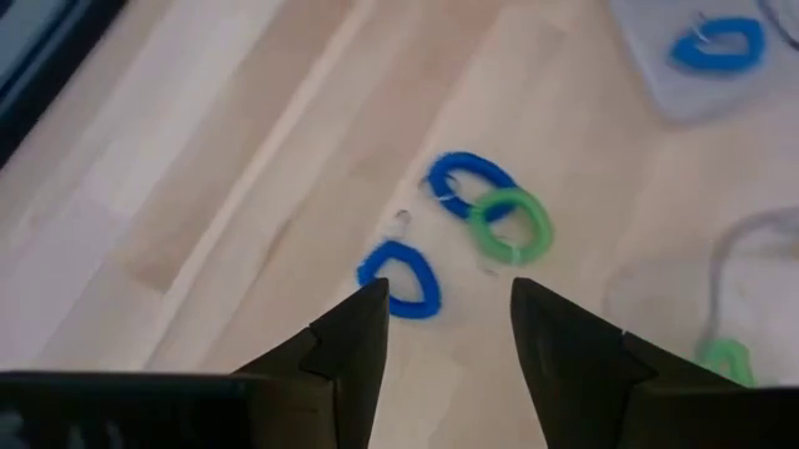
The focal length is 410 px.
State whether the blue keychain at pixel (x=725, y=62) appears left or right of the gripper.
For the blue keychain at pixel (x=725, y=62), it's right.
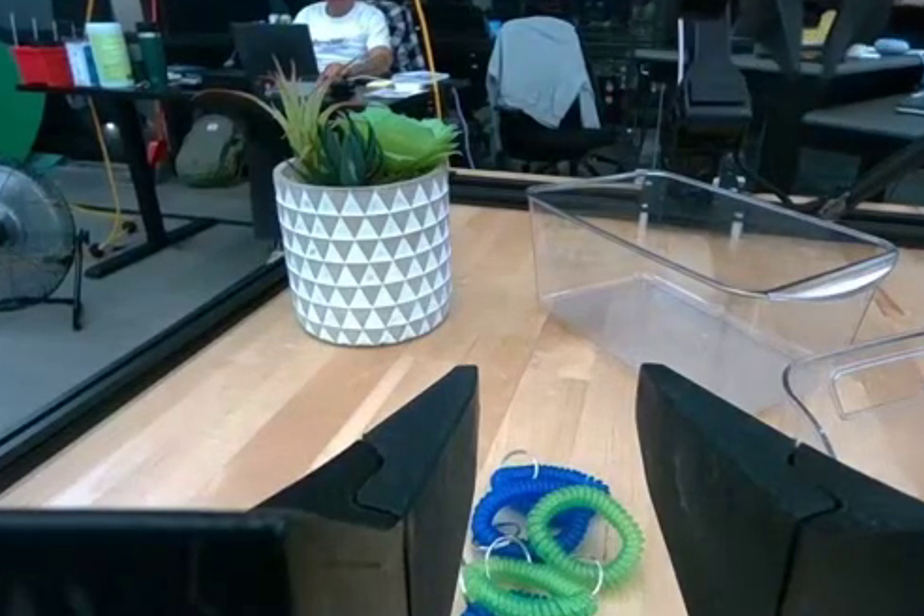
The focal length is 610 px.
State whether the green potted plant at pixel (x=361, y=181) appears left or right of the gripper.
For the green potted plant at pixel (x=361, y=181), it's left.
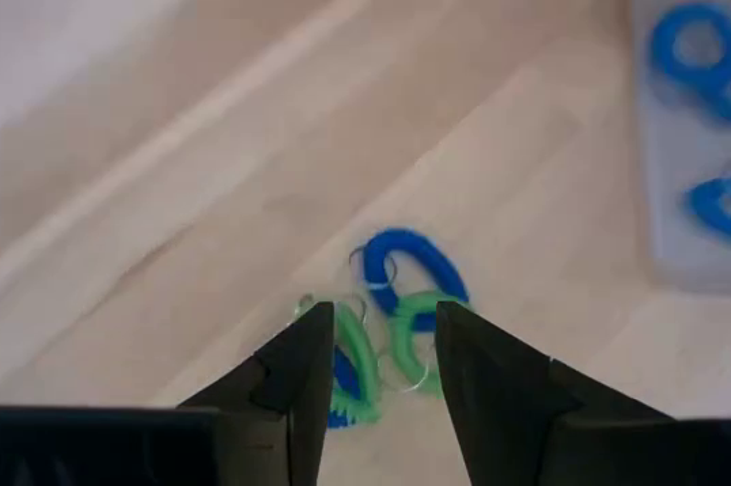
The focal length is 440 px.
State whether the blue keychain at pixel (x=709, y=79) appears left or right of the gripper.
For the blue keychain at pixel (x=709, y=79), it's right.
